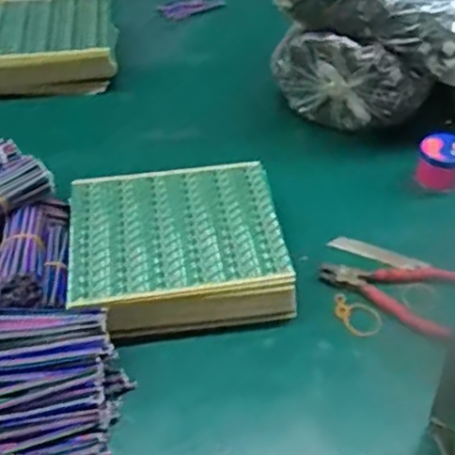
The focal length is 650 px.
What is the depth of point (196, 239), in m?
0.61
